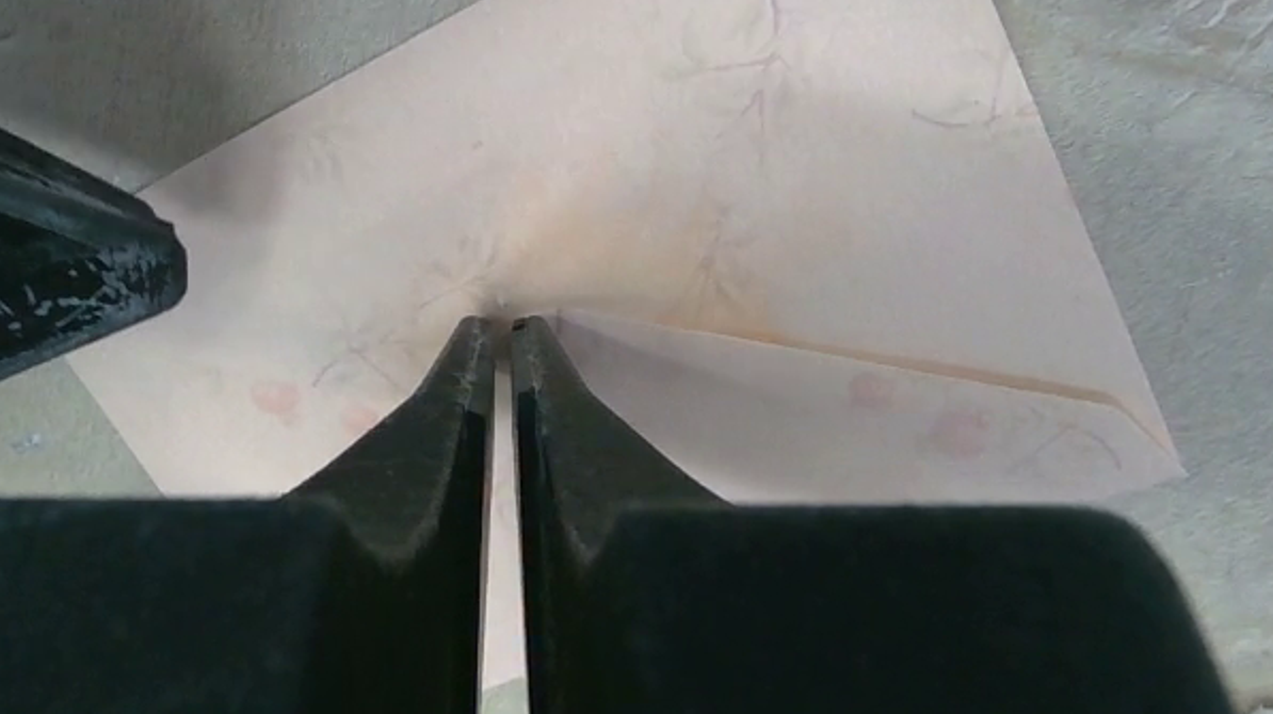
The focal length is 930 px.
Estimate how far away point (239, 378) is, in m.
0.163
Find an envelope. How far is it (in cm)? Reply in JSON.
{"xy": [698, 152], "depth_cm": 14.0}
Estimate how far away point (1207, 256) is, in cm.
13.4
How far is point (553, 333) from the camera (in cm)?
15.2
